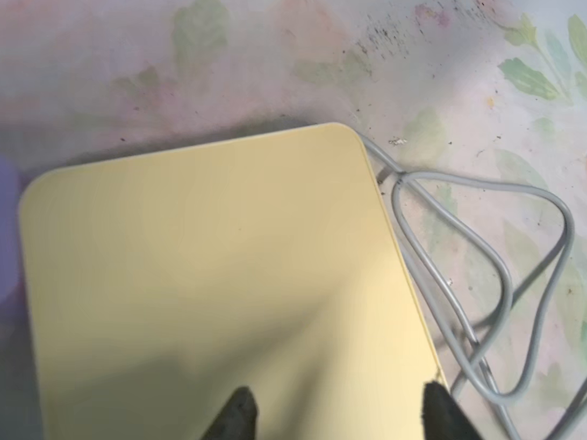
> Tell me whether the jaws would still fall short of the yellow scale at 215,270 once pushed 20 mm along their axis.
yes
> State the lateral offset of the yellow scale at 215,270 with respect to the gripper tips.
left 42 mm
